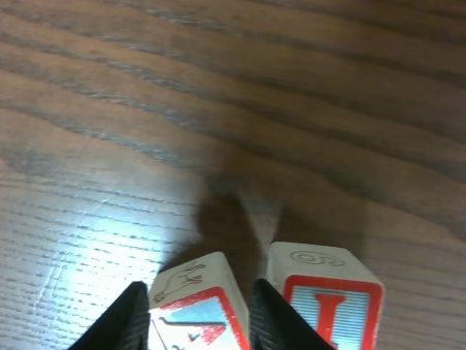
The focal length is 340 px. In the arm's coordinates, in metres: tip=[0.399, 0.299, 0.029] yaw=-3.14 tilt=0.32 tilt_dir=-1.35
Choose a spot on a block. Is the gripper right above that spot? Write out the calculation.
Block: pixel (329, 287)
Where the gripper would land: (196, 295)
Error right in the picture ≈ 0.039 m
Error up in the picture ≈ 0.004 m
Picture right, in the arm's axes = (cos(yaw), sin(yaw)) = (cos(-3.14), sin(-3.14)) = (-1.000, -0.002)
Picture up, in the arm's axes = (-sin(yaw), cos(yaw)) = (0.002, -1.000)
Move = error right × picture right + error up × picture up = 0.039 × (-1.000, -0.002) + 0.004 × (0.002, -1.000) = (-0.039, -0.004) m
New position = tip + move = (0.399, 0.299) + (-0.039, -0.004) = (0.360, 0.295) m
Length of the move = √((-0.039)² + (-0.004)²) = 0.039 m
Lined up (within 0.02 m)? 0.039 ≥ 0.02, so no
